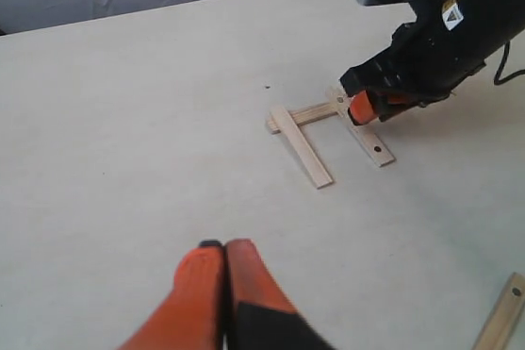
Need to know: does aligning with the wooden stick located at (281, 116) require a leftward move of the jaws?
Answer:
no
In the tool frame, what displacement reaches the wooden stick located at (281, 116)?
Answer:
6.7 centimeters to the right, 8.1 centimeters down and 41.6 centimeters forward
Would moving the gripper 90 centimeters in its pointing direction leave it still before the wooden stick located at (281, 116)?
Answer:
no
